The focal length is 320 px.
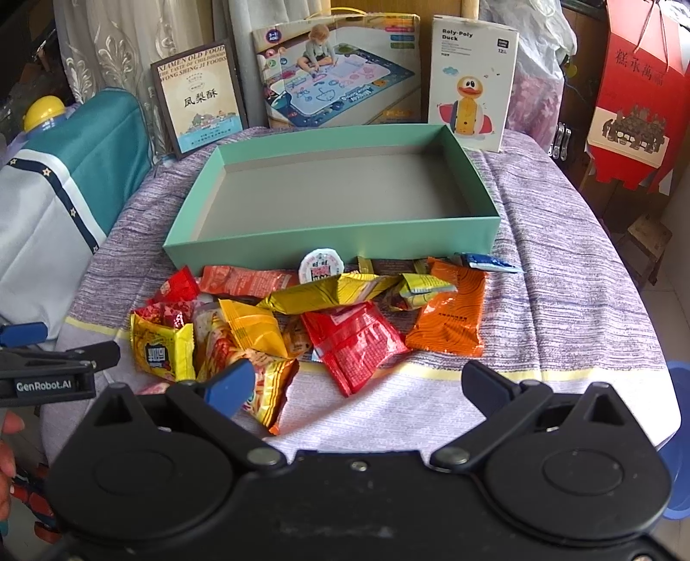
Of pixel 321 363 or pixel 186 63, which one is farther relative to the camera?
pixel 186 63

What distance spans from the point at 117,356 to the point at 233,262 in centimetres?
18.3

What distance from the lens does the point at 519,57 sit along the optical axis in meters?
0.474

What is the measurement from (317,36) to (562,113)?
732mm

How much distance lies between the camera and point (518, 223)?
1.238 ft

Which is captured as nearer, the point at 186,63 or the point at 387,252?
the point at 387,252

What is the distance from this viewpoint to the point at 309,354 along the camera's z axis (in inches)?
10.90

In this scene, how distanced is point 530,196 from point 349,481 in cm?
48.0

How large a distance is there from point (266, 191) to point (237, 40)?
0.345 metres

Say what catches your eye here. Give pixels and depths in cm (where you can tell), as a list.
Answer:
- red packet [356, 345]: 26.9 cm
- framed food box [199, 102]: 51.3 cm
- orange packet [449, 315]: 27.9 cm
- red paper bag [638, 95]
- play-mat box [341, 74]: 50.4 cm
- empty mint-green box [332, 240]: 32.7 cm

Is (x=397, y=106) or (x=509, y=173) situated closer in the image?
(x=509, y=173)

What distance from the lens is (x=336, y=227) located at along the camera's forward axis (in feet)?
1.029

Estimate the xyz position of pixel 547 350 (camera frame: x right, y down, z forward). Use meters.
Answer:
(0.188, 0.065, 0.273)

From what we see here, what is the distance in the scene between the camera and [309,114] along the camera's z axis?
570 mm

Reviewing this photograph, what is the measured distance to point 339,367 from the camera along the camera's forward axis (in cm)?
27.1

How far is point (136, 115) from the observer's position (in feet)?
1.618

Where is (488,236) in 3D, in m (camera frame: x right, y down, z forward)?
(0.145, -0.054, 0.331)

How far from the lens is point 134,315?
279mm
